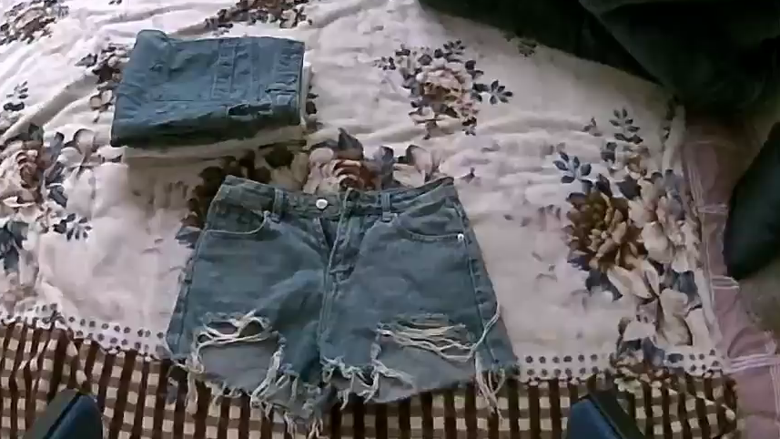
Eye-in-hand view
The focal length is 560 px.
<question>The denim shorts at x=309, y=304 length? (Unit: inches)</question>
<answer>18.7 in.</answer>
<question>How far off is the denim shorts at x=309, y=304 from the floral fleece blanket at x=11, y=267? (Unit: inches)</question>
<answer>20.8 in.</answer>
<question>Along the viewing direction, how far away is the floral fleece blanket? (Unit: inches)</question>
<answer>34.0 in.</answer>
